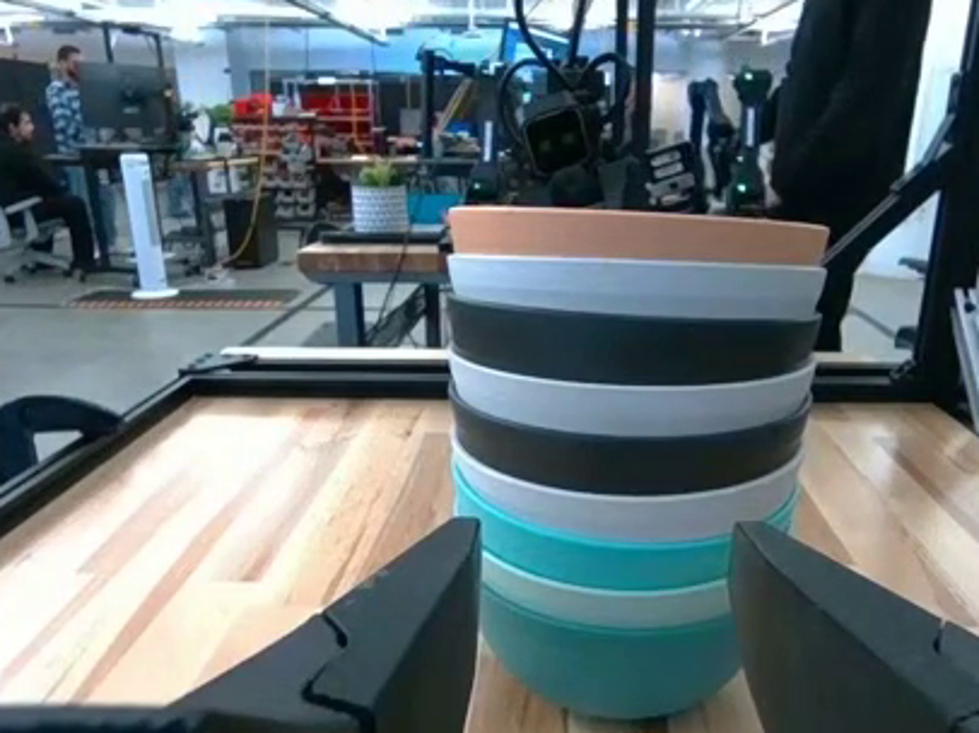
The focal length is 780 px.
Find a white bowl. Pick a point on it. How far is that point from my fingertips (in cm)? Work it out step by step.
Where the fingertips would meet: pixel (620, 560), depth ~ 11.0 cm
White bowl: pixel (647, 288), depth ~ 23.9 cm
Ahead = object depth - fingertip depth = 23.9 - 11.0 = 12.9 cm
Right of the fingertips ~ 2.0 cm
Down from the fingertips ~ -6.1 cm
Distance = sqrt(ahead**2 + right**2 + down**2) = sqrt(12.9**2 + 2.0**2 + (-6.1)**2) = 14.4 cm
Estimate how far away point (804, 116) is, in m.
1.531
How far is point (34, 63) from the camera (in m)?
5.096
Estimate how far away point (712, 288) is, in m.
0.241
